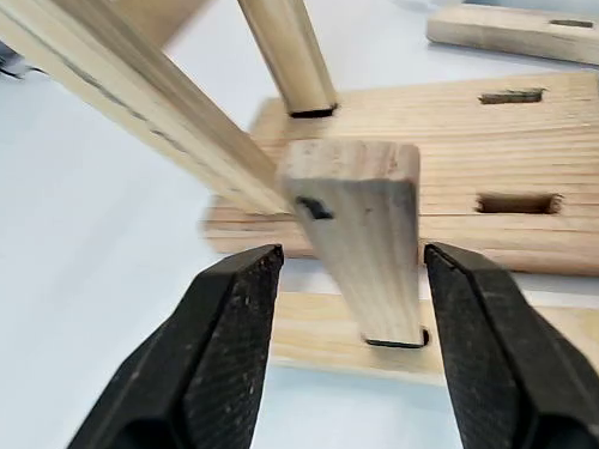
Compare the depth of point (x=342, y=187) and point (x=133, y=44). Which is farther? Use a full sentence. Of the two, point (x=342, y=187) and point (x=133, y=44), the farther is point (x=133, y=44).
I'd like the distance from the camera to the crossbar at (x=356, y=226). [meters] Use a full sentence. The depth at the crossbar at (x=356, y=226) is 0.087 metres.
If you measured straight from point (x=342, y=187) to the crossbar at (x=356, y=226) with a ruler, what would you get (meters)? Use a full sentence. Taking depth into account, point (x=342, y=187) and the crossbar at (x=356, y=226) are 0.013 metres apart.
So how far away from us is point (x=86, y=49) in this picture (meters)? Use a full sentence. The distance between the camera and point (x=86, y=49) comes out to 0.131 metres.
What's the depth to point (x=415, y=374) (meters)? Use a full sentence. The distance between the camera and point (x=415, y=374) comes out to 0.147 metres.
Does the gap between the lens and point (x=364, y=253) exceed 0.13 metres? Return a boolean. False
